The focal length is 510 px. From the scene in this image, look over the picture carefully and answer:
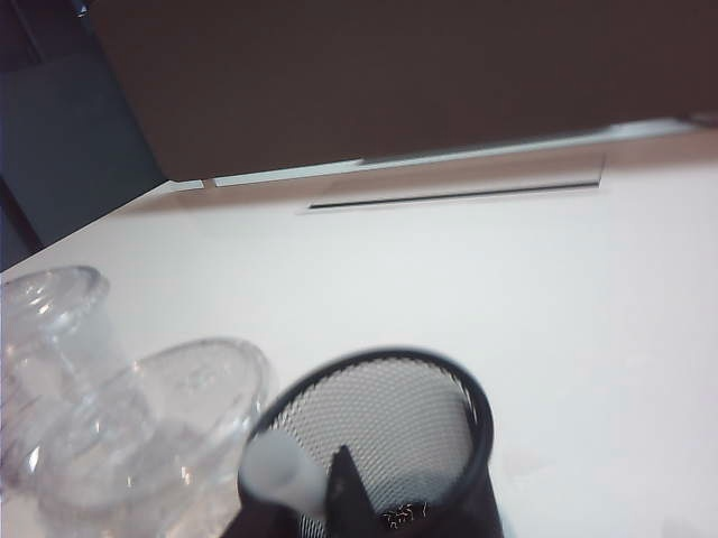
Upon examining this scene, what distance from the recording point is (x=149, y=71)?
2.865ft

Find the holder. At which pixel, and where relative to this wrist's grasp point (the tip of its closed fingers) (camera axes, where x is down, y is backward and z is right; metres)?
[477,409], offset (0.014, -0.087, 0.049)

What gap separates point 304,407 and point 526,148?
1.947 ft

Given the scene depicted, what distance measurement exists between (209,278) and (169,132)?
0.462 meters

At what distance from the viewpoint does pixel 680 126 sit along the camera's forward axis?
0.604 meters

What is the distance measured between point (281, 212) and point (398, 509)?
22.58 inches

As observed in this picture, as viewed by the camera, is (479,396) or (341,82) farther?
(341,82)

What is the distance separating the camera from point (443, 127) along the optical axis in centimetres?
71.9

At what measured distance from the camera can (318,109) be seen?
78.3 cm

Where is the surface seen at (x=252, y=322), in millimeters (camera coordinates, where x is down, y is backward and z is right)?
(51, -476, -105)

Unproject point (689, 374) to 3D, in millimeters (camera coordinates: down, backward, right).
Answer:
(61, -288, 182)

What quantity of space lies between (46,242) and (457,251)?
302.2cm

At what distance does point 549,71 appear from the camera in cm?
62.2

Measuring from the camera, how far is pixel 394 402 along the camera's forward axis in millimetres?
214

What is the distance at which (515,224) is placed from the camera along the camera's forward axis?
507mm

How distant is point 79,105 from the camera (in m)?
2.997

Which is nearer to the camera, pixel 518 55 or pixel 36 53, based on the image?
pixel 518 55
